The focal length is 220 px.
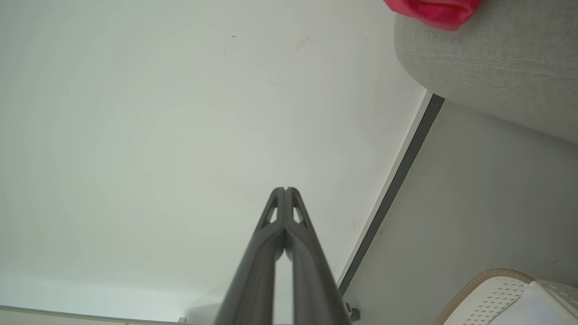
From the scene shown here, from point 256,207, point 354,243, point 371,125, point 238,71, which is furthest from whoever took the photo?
point 354,243

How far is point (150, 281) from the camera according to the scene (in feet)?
3.001

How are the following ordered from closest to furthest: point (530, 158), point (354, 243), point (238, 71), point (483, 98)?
point (483, 98) < point (530, 158) < point (238, 71) < point (354, 243)

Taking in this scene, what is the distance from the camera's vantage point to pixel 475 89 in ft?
0.725

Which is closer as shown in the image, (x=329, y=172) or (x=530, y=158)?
(x=530, y=158)

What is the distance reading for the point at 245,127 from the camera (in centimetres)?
61.4

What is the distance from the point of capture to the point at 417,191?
677 millimetres

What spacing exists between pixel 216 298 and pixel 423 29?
115.3 cm

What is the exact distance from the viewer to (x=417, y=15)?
0.604ft

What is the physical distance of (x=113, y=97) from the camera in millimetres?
546

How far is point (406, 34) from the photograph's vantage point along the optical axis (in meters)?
0.285

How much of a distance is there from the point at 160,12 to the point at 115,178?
47.9cm

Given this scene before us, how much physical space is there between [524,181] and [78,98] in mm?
1013

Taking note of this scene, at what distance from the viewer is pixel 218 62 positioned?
0.526 meters

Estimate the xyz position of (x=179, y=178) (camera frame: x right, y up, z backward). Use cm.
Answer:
(-33.3, 0.4, -68.1)

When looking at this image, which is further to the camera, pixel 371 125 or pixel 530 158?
pixel 371 125

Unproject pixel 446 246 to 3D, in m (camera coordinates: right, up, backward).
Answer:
(0.406, -0.168, -0.550)

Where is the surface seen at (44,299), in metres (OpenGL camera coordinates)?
(-1.062, -0.523, -0.898)

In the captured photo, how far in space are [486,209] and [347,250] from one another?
0.527 meters

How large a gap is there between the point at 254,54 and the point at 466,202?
61.7 centimetres

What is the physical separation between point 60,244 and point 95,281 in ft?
0.730

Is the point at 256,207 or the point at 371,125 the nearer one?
the point at 371,125

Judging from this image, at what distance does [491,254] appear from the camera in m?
0.438
